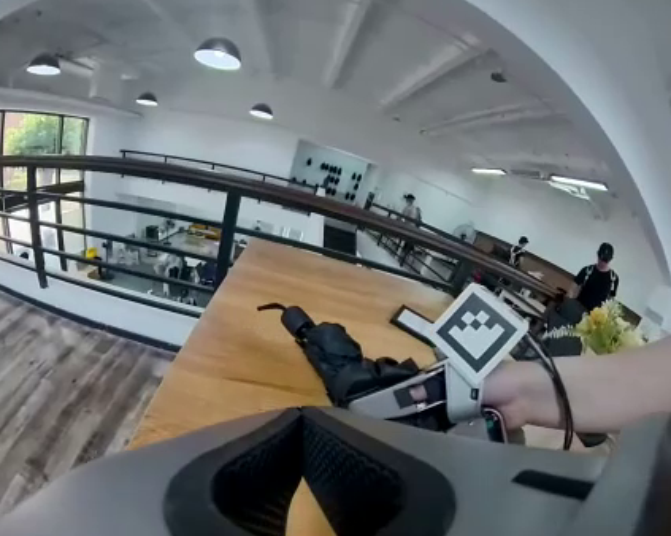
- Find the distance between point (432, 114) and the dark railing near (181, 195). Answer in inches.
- About 276.9 inches
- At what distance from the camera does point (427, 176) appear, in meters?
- About 7.161 meters
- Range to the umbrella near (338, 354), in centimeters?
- About 32.5 centimeters
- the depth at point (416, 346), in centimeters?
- About 62.0 centimeters
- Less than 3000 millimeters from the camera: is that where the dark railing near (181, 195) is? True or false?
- False
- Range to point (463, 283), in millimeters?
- About 1404 millimeters
